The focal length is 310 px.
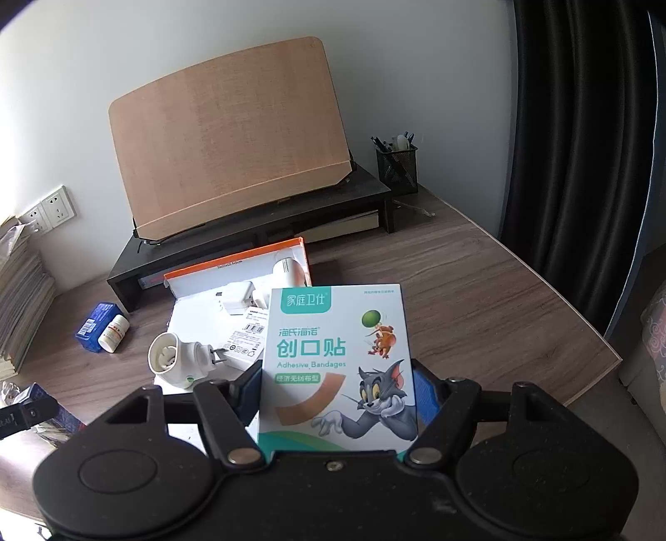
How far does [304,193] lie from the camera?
497 mm

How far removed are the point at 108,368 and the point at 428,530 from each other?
0.487m

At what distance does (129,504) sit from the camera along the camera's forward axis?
35mm

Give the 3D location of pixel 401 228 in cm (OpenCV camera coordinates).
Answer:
(11.3, -10.7, 51.3)

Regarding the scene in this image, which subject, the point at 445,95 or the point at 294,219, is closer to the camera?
the point at 294,219

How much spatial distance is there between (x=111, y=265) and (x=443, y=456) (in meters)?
0.795

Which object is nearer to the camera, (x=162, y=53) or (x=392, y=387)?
(x=392, y=387)

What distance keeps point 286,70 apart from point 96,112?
40.9cm

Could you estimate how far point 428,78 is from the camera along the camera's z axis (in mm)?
549

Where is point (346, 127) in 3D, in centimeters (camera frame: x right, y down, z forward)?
(2.6, -34.2, 58.7)

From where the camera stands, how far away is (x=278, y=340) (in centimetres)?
13.2

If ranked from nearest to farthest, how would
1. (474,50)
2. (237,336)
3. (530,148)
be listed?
(237,336), (474,50), (530,148)

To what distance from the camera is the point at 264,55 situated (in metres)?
0.392

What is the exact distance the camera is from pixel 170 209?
1.503 feet

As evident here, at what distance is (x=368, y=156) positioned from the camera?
0.636 meters

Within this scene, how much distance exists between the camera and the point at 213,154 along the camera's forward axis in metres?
0.442

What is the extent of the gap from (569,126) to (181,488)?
0.795 meters

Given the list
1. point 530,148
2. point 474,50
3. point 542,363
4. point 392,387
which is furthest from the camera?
point 530,148

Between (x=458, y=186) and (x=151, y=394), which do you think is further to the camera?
(x=458, y=186)

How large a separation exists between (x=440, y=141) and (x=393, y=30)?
291 millimetres

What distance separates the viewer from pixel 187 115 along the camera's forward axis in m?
0.405

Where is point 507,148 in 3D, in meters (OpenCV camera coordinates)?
(0.477, -0.393, 0.695)

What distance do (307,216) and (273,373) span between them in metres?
0.362
